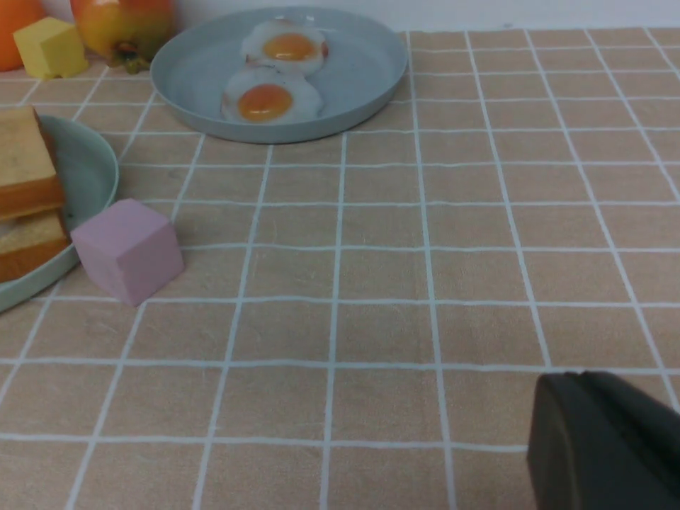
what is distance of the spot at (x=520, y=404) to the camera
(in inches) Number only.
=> 10.6
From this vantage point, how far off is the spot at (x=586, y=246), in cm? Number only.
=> 34.2
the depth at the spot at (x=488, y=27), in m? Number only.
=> 0.538
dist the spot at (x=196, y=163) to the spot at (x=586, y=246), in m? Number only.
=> 0.238
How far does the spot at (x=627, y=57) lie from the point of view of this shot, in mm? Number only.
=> 496
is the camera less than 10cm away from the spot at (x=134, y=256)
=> No
